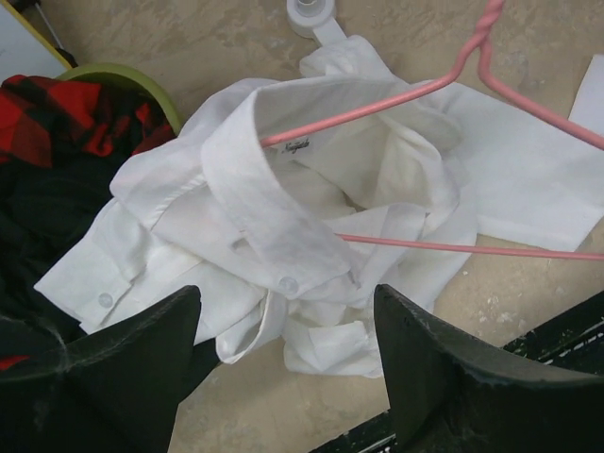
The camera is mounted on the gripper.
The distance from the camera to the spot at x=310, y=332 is 0.363 metres.
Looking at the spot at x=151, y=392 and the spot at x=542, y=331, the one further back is the spot at x=542, y=331.
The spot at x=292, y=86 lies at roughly 0.205 metres from the camera.
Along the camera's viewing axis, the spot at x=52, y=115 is 0.272 metres out.
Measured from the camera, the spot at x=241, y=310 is 0.266 metres away.
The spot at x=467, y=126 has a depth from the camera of 0.430 metres.
